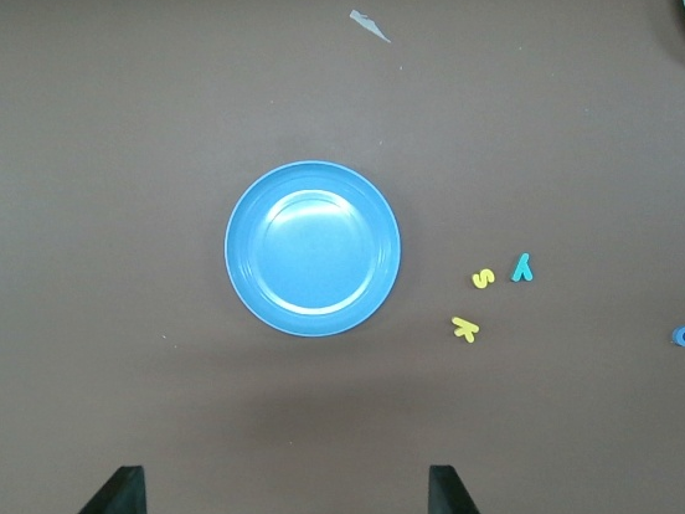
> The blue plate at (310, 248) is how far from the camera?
Approx. 0.559m.
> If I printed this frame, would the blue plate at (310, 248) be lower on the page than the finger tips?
No.
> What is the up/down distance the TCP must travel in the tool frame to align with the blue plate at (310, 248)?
0.080m up.
